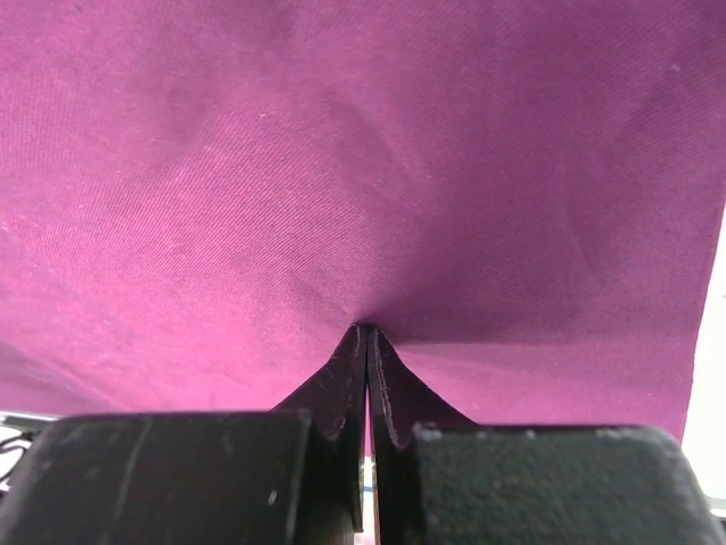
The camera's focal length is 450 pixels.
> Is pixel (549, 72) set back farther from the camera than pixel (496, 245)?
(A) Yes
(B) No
(B) No
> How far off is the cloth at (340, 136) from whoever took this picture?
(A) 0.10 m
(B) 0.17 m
(A) 0.10 m
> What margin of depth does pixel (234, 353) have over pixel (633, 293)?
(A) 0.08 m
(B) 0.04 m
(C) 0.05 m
(A) 0.08 m
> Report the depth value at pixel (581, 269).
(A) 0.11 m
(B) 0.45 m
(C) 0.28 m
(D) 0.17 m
(A) 0.11 m
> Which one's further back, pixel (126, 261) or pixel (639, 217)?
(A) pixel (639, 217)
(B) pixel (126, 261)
(B) pixel (126, 261)
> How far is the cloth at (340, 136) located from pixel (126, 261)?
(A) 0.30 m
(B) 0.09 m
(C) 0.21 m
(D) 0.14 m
(B) 0.09 m
